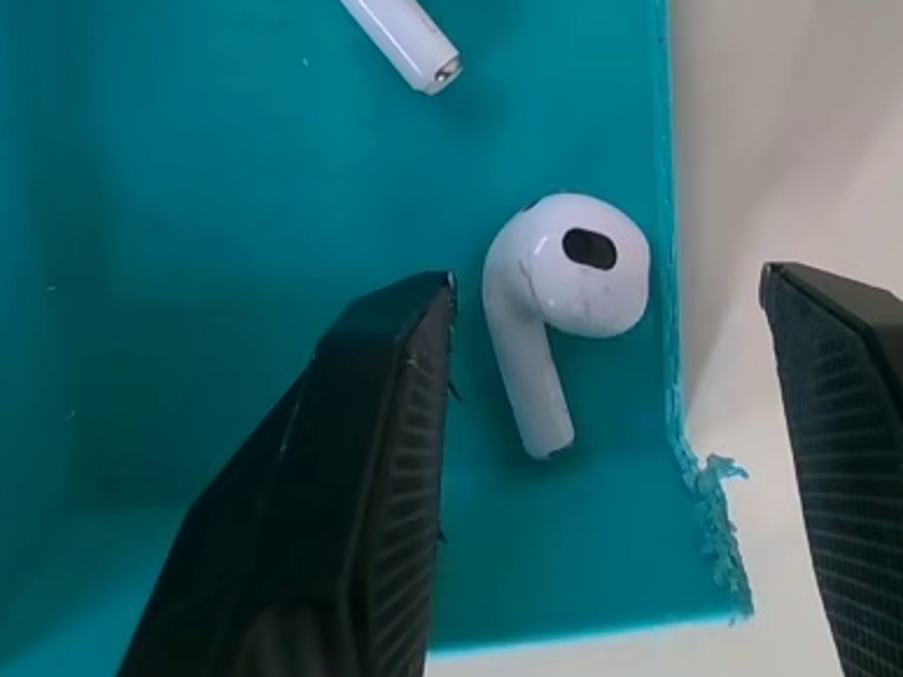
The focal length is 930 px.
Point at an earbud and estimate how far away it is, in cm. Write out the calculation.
Position in the image: (570, 262)
Edges: (507, 388), (608, 206)
Size in the image = √((608 − 507)² + (388 − 206)²) = 208 px
Real size ≈ 2.6 cm
Depth = focal length × real size ÷ size in the image = 930 × 2.6 ÷ 208 = 11.6 cm
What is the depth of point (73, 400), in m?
0.108
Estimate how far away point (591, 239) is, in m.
0.113
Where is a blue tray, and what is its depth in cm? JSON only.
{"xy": [129, 157], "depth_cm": 11.0}
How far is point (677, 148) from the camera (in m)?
0.115
